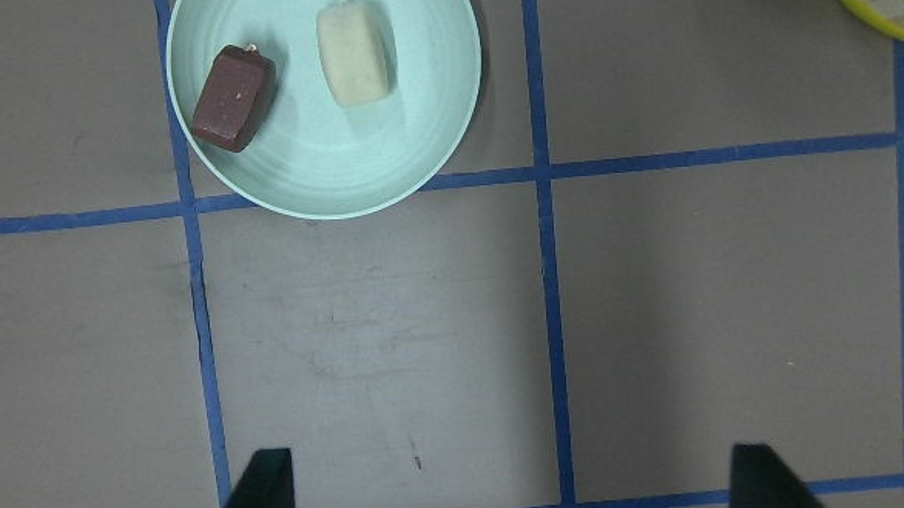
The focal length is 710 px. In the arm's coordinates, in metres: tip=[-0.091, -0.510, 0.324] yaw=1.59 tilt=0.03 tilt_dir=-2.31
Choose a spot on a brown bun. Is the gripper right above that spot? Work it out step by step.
Brown bun: at (235, 98)
Going straight down, the gripper lands at: (479, 248)
Error right in the picture ≈ -0.149 m
Error up in the picture ≈ 0.100 m
Picture right, in the arm's axes = (cos(yaw), sin(yaw)) = (cos(1.59), sin(1.59)) = (-0.019, 1.000)
Picture up, in the arm's axes = (-sin(yaw), cos(yaw)) = (-1.000, -0.019)
Move = error right * picture right + error up * picture up = -0.149 * (-0.019, 1.000) + 0.100 * (-1.000, -0.019) = (-0.097, -0.151) m
New position = tip + move = (-0.091, -0.510) + (-0.097, -0.151) = (-0.188, -0.661) m
Distance to move = sqrt((-0.097)^2 + (-0.151)^2) = 0.179 m
Lined up (within 0.02 m)? 0.179 >= 0.02, so no
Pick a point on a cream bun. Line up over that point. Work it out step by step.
Cream bun: at (355, 56)
Going straight down, the gripper lands at: (479, 248)
Error right in the picture ≈ -0.076 m
Error up in the picture ≈ 0.124 m
Picture right, in the arm's axes = (cos(yaw), sin(yaw)) = (cos(1.59), sin(1.59)) = (-0.019, 1.000)
Picture up, in the arm's axes = (-sin(yaw), cos(yaw)) = (-1.000, -0.019)
Move = error right * picture right + error up * picture up = -0.076 * (-0.019, 1.000) + 0.124 * (-1.000, -0.019) = (-0.123, -0.078) m
New position = tip + move = (-0.091, -0.510) + (-0.123, -0.078) = (-0.214, -0.588) m
Distance to move = sqrt((-0.123)^2 + (-0.078)^2) = 0.146 m
Lined up before moving (within 0.02 m)? 0.146 >= 0.02, so no
